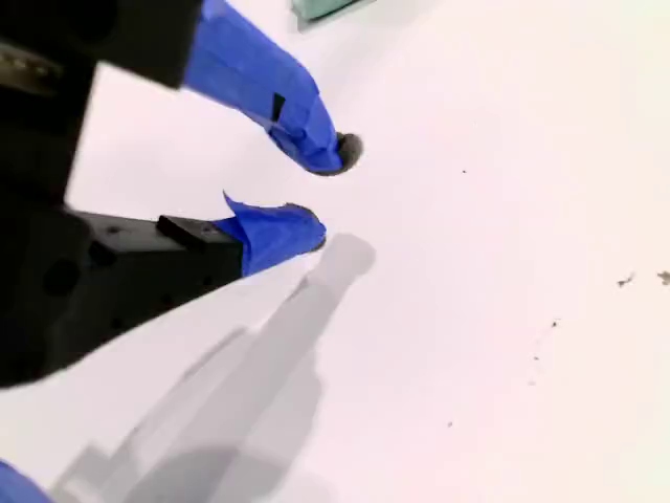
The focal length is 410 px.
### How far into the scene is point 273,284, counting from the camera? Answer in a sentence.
It's 149 millimetres away.

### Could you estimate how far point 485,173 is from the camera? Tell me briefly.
Somewhere near 141 millimetres.

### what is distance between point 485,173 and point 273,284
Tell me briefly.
Close to 83 millimetres.

